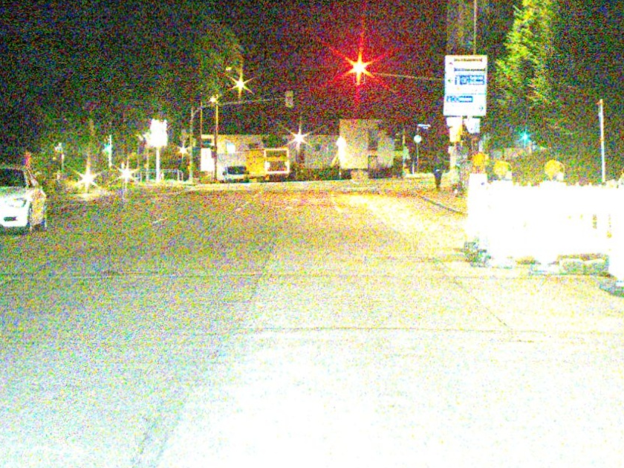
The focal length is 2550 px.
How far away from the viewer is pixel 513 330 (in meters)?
21.4

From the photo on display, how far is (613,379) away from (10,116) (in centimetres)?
6218

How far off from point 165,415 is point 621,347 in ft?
20.9

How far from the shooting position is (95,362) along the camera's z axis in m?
17.9

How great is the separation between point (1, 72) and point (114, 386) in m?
54.5

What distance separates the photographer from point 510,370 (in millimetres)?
17778

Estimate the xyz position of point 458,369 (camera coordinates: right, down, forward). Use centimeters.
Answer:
(102, 93, 1772)

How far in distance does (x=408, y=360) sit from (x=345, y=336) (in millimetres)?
1937

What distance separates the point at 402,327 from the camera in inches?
852

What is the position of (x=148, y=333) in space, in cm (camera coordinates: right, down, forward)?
(-135, 81, 2099)

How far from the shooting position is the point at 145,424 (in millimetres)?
14047

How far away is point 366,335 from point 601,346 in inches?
78.9

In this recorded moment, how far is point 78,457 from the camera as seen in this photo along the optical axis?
12324mm

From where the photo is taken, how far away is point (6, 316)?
23487 millimetres

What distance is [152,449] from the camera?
42.2 feet

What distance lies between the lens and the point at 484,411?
1484 centimetres

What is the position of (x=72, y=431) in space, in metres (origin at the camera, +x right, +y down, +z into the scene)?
(-1.27, 1.05, 13.52)

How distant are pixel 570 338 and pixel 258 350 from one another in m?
2.85
